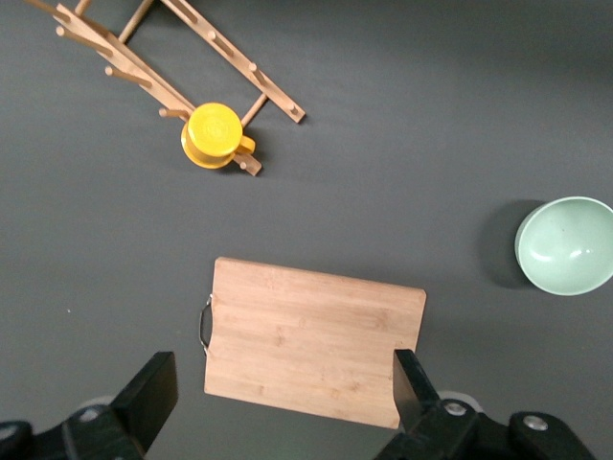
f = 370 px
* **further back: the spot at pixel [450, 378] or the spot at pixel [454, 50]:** The spot at pixel [450, 378].
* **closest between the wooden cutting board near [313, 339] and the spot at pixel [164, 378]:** The spot at pixel [164, 378].
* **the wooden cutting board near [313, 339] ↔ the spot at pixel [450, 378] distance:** 230 millimeters.
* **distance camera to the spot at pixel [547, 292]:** 560 millimeters.
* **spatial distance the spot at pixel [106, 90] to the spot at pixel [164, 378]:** 577 millimeters.
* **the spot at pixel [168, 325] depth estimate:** 628 millimeters.
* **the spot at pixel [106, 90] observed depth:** 572 millimeters.
